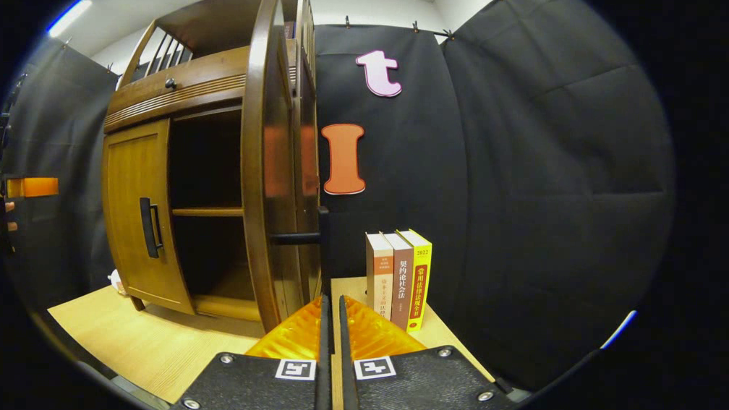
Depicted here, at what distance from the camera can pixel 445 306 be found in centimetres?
107.1

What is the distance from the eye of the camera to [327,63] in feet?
2.831

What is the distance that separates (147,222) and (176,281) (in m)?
0.180

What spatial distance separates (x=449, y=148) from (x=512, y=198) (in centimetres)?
38.8

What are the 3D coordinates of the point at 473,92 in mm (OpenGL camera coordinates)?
(556, 596, -905)

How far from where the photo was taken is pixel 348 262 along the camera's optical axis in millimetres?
992

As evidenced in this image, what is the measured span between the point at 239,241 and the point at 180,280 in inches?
16.37

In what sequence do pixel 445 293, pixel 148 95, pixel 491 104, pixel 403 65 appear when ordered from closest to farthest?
pixel 148 95, pixel 491 104, pixel 403 65, pixel 445 293

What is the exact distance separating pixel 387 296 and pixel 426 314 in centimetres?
22.5

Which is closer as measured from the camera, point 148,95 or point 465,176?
point 148,95

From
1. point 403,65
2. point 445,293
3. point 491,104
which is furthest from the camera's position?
point 445,293

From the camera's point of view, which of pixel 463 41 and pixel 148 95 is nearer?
pixel 148 95

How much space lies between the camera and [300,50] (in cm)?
36.1

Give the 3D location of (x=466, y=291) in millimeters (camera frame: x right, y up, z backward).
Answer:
(527, -494, -1015)

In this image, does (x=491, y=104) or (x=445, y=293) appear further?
(x=445, y=293)

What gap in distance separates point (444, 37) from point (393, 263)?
1444mm

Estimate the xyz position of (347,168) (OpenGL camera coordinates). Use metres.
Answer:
(-0.068, 0.171, -0.927)

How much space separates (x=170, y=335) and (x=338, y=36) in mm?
1532

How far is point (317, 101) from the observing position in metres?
0.877

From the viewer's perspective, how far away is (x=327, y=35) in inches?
33.62

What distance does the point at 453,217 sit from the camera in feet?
3.358

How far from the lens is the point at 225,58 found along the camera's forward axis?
1.046 ft

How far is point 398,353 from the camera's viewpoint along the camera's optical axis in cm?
7.8
